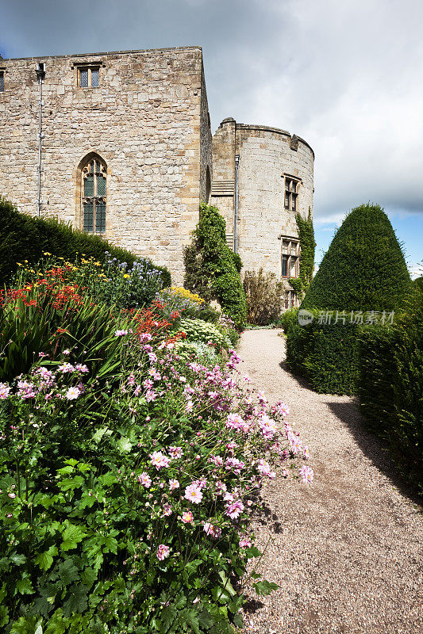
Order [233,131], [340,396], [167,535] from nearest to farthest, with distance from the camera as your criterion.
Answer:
1. [167,535]
2. [340,396]
3. [233,131]

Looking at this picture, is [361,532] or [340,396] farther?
[340,396]

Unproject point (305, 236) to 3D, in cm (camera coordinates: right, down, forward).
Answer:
(559, -477, 1748)

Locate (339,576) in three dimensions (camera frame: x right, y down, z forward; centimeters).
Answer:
(81, 164, 186)

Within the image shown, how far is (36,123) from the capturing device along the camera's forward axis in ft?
34.3

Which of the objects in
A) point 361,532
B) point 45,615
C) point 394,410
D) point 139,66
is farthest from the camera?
point 139,66

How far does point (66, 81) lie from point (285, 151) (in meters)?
10.7

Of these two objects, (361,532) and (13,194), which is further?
(13,194)

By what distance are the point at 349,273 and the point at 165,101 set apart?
896 cm

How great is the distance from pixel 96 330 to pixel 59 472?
4.53 ft

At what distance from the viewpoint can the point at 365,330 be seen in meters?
3.80

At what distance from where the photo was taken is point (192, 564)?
137 cm

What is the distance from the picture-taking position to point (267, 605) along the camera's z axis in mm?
1668

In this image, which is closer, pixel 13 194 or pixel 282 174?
pixel 13 194

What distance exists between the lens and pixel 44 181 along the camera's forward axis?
1059 cm

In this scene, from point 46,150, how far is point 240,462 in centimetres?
1265

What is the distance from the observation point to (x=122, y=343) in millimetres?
2682

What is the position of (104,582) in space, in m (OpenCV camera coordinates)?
(-0.47, 1.16, 1.29)

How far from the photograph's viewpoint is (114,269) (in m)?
7.23

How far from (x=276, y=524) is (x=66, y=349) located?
6.88 ft

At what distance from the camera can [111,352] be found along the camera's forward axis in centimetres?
269

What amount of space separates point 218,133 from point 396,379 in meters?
16.1

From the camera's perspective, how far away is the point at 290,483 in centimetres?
278
